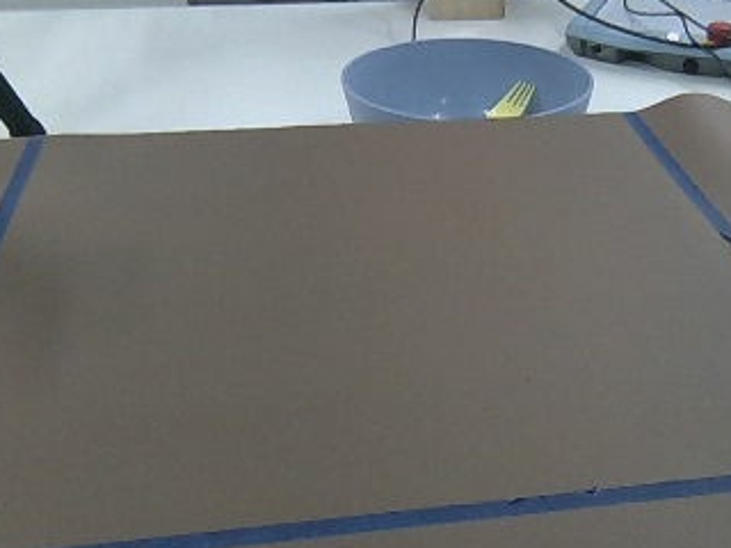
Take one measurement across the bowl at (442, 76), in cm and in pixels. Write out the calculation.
Real span ≈ 19.7 cm
Edge pixels: (343, 79), (590, 79)
Span in pixels = 590 - 343 = 247 px
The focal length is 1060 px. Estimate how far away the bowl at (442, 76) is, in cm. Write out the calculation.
Distance = focal length × real span / span in pixels = 1060 × 19.7 / 247 = 84.5 cm
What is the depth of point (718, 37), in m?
1.13
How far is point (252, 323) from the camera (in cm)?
51.1
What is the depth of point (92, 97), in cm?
104.3
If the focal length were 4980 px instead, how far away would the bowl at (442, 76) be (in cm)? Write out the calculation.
Distance = focal length × real span / span in pixels = 4980 × 19.7 / 247 = 397.2 cm
